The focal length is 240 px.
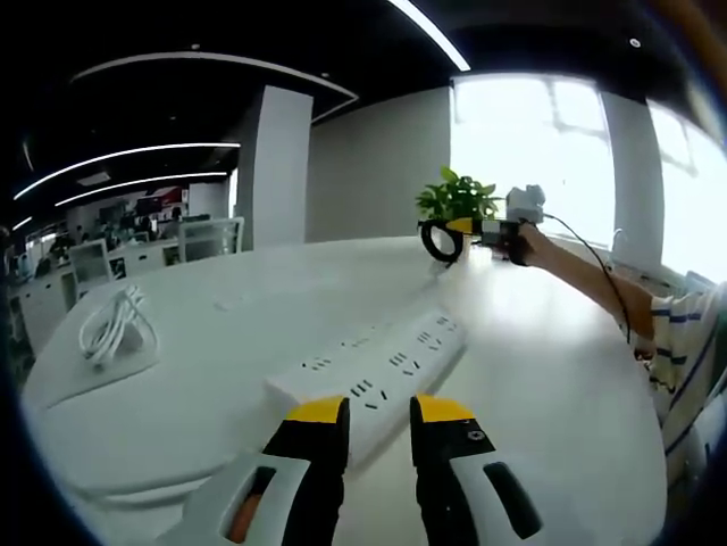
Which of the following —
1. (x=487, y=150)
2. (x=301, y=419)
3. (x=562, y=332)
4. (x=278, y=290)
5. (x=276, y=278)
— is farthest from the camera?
(x=487, y=150)

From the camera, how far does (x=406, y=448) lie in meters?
0.132

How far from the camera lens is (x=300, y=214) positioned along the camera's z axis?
275.6 centimetres

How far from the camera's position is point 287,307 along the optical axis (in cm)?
35.4

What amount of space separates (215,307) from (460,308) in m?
0.403

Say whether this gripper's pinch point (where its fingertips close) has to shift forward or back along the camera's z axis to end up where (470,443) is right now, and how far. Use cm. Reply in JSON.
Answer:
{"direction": "back", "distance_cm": 5.7}

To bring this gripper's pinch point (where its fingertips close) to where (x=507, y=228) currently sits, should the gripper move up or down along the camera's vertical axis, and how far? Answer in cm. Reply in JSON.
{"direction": "up", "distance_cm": 15.5}

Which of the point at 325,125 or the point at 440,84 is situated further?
the point at 325,125

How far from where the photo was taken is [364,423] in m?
0.128

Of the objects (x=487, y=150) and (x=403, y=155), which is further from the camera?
(x=403, y=155)

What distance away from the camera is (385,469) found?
0.116 m

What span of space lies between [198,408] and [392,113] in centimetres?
317.0

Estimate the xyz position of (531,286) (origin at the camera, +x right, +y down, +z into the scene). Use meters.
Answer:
(0.419, -0.006, 0.556)

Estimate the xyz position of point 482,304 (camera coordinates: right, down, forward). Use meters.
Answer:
(0.193, 0.029, 0.408)

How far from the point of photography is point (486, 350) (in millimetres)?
253

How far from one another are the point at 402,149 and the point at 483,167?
942 millimetres

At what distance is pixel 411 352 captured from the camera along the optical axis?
20.1 cm

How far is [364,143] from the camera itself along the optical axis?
8.879 feet

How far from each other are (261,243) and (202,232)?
1.370 m

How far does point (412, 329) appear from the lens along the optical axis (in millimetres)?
233

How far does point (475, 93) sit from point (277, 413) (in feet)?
9.777

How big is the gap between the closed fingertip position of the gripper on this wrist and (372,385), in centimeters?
3.6

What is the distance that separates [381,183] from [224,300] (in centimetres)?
267.5

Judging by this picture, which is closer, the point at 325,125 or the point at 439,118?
the point at 439,118

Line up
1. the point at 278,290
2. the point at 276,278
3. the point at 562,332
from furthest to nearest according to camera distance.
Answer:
the point at 276,278 > the point at 278,290 > the point at 562,332

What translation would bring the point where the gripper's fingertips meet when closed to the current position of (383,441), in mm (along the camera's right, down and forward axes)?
(8, 52, 14)

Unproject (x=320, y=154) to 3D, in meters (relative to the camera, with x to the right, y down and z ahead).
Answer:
(-0.810, -1.992, 3.152)
